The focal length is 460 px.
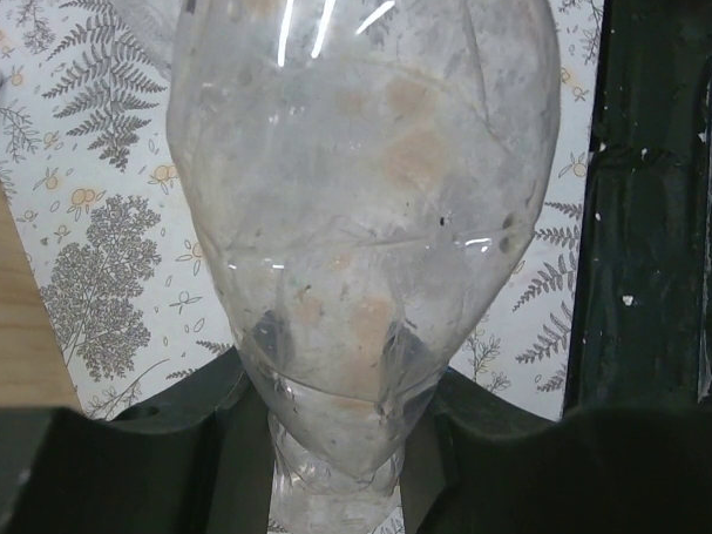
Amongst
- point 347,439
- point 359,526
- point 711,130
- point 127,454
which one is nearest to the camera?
point 127,454

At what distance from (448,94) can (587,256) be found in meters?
0.250

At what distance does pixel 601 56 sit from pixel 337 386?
322 mm

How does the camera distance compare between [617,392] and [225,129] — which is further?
[617,392]

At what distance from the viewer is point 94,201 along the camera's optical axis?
0.995ft

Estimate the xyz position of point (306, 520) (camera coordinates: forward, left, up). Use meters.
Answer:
(0.133, 0.015, -0.075)

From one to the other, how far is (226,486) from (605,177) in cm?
28.9

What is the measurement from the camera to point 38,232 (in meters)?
0.302

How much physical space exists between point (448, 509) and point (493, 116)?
0.185ft

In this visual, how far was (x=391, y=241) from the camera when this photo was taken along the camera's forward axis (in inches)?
2.59

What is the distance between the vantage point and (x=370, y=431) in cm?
8.3

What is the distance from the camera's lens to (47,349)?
0.276 m

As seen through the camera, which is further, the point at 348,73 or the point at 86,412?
the point at 86,412

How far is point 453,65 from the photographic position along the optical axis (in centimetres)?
6.4

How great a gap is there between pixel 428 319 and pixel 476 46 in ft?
0.131

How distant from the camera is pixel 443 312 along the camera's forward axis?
0.073 meters

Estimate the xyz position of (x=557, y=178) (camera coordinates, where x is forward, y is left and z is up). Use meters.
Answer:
(0.285, -0.123, 0.054)

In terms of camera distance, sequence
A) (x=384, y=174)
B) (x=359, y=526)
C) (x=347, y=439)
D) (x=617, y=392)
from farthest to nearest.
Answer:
(x=617, y=392) > (x=359, y=526) > (x=347, y=439) > (x=384, y=174)

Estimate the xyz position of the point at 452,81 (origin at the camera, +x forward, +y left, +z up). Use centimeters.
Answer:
(6.4, -1.3, 2.5)

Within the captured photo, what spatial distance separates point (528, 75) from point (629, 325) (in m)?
0.252

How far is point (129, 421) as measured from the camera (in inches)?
2.72

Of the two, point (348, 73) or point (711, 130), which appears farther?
point (711, 130)

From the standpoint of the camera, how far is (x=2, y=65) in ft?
1.077
